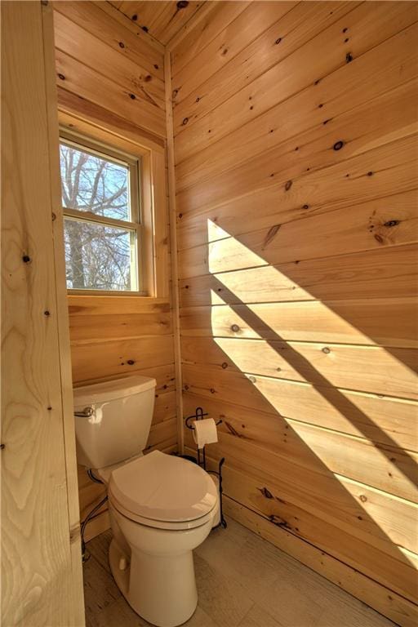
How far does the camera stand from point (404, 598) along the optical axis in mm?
1006

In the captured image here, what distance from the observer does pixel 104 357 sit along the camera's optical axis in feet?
4.92

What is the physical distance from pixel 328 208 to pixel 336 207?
0.03 m

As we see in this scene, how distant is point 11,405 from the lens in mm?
499

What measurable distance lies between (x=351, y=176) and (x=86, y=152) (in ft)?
4.49

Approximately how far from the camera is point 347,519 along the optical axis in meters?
1.13

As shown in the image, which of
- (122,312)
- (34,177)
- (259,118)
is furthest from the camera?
(122,312)

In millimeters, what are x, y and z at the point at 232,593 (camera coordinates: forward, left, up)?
(1152, -94, -1138)

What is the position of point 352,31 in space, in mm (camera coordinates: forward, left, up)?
(1044, -527, 1037)

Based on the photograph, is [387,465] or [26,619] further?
[387,465]

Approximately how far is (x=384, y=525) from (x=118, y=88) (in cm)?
239

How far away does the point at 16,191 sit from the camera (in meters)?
0.50

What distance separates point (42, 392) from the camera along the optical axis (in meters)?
0.53

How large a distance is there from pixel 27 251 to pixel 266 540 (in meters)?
1.64

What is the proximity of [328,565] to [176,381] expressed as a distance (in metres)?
1.14

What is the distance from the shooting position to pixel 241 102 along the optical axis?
1.41 meters

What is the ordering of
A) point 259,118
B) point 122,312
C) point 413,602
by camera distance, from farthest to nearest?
1. point 122,312
2. point 259,118
3. point 413,602

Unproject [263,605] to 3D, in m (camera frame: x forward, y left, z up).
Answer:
(1.10, -0.21, -1.14)

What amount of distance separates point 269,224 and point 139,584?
1.58m

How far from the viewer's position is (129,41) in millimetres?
1624

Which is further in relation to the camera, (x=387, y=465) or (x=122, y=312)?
(x=122, y=312)

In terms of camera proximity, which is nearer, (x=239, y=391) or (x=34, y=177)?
(x=34, y=177)

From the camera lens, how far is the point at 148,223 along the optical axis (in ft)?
5.75
